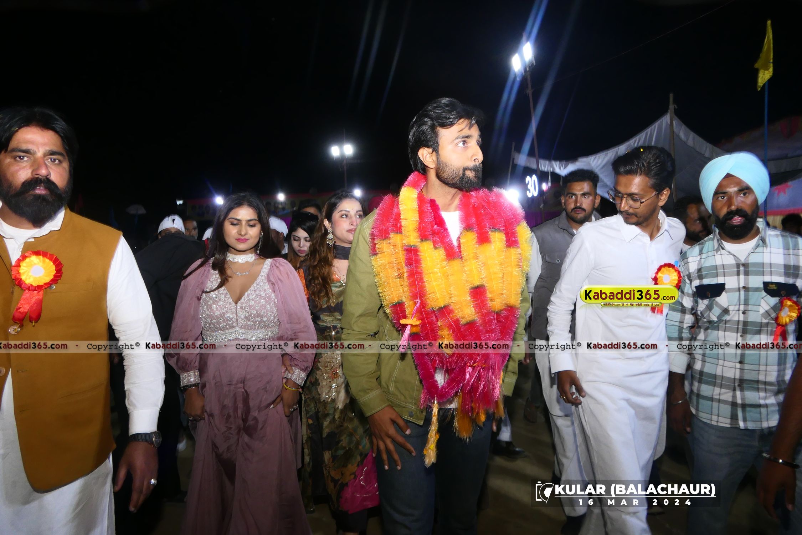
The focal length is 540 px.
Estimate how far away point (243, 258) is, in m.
2.121
